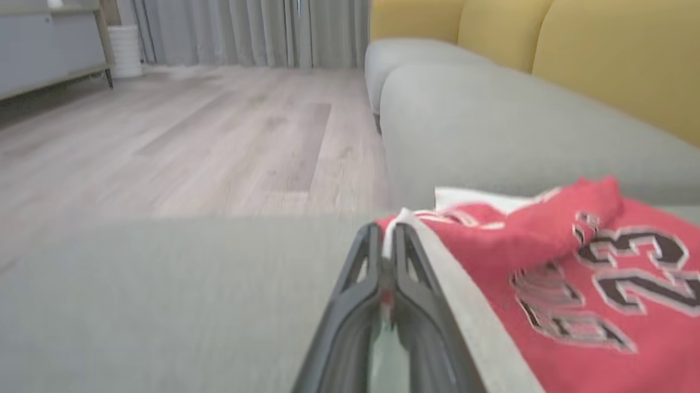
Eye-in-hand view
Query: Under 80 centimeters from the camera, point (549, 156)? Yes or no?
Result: yes
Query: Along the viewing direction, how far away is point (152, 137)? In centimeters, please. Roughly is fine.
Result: 168 centimeters
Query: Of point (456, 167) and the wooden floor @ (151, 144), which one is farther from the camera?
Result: the wooden floor @ (151, 144)
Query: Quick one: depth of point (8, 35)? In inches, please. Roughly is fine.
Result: 68 inches
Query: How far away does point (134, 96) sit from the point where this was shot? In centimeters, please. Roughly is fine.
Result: 233 centimeters
